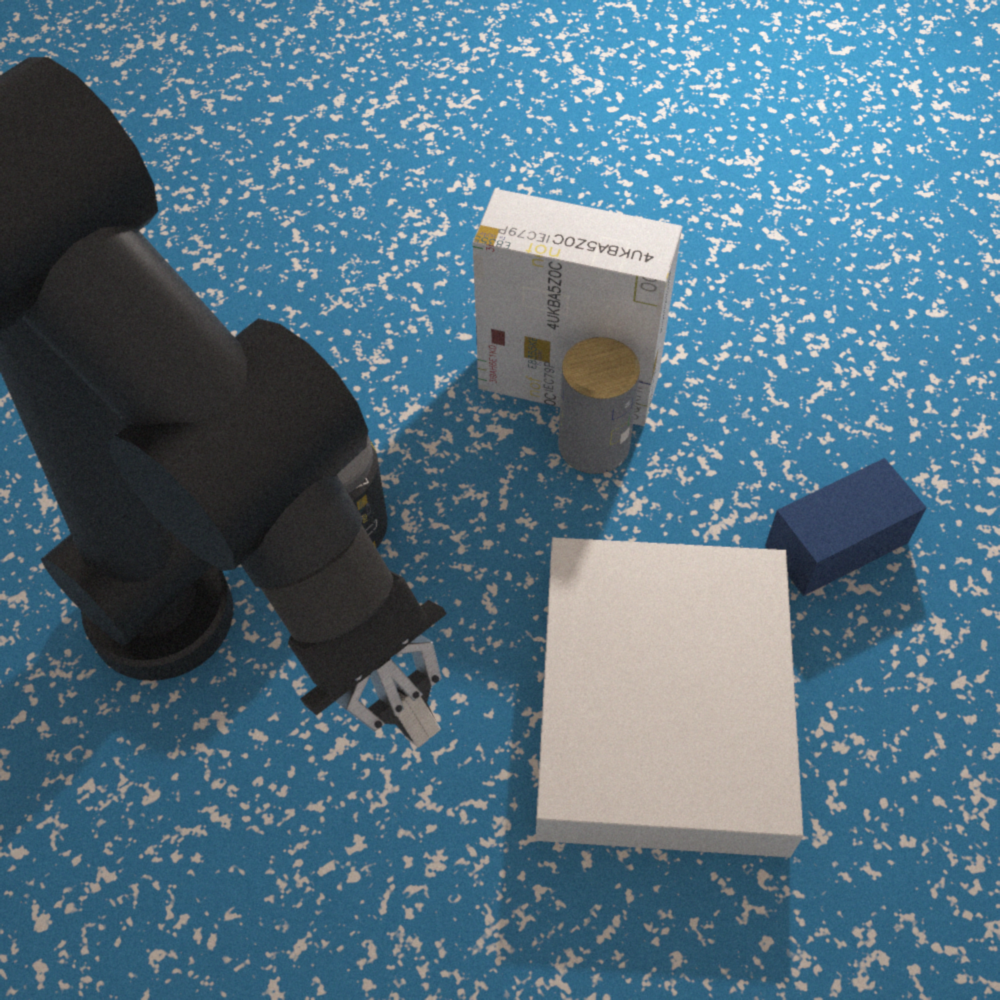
the surface at (810, 508) z distance from camera: 105 cm
the box at (567, 292) z distance from camera: 105 cm
the surface at (736, 613) z distance from camera: 101 cm
the can at (597, 404) z distance from camera: 105 cm
